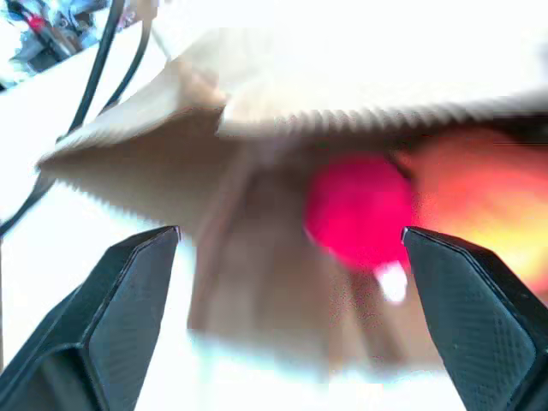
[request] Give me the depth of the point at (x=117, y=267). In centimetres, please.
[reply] Roughly 7.0 centimetres from the viewpoint.
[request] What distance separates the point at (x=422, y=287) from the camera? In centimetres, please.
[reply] I'd estimate 9.4 centimetres.
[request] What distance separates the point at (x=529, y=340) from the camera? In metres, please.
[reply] That's 0.055 metres.
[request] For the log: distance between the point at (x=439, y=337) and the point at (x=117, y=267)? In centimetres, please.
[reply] ~7.8 centimetres
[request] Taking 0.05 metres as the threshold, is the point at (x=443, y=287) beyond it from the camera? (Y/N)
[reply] Y
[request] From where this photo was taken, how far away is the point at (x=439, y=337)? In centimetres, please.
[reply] Looks like 8.4 centimetres.
